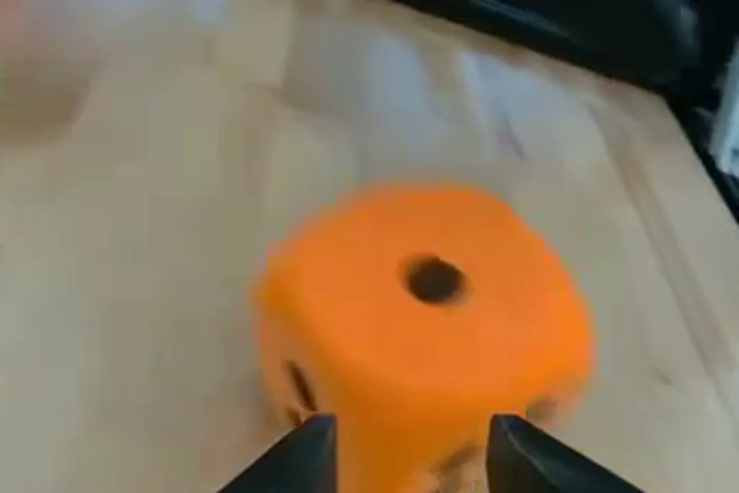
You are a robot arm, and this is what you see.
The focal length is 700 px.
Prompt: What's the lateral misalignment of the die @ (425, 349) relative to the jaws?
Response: 12 mm right, roughly.

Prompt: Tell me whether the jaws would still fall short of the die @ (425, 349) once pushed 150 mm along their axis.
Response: No.

